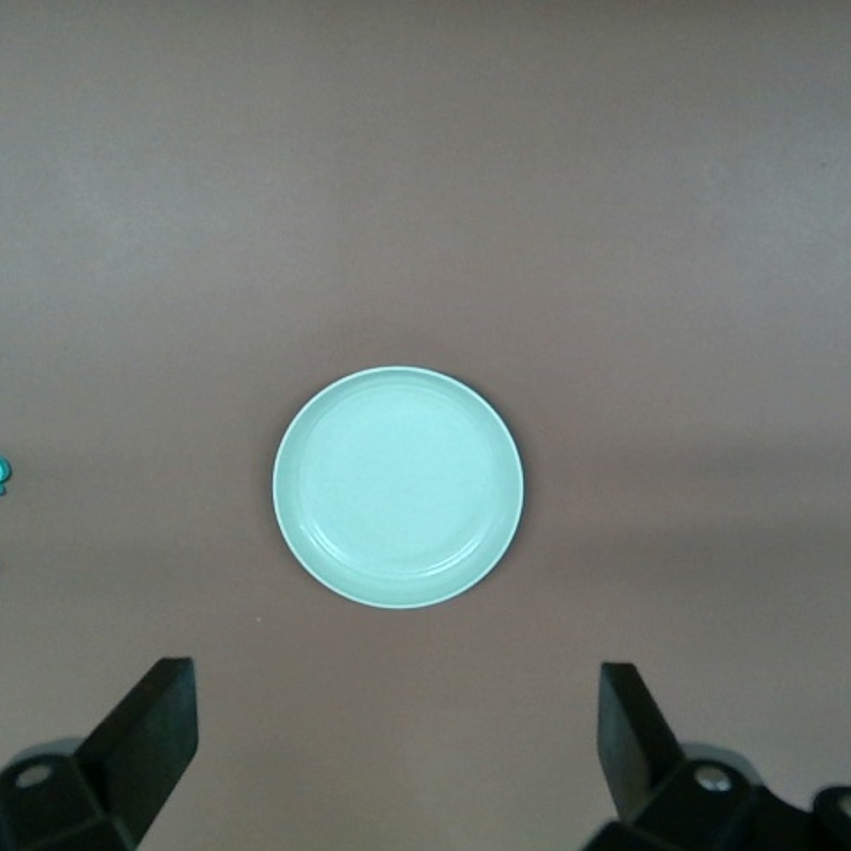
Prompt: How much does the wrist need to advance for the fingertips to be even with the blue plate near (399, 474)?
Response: 0.398 m

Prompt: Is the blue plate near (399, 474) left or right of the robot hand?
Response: left

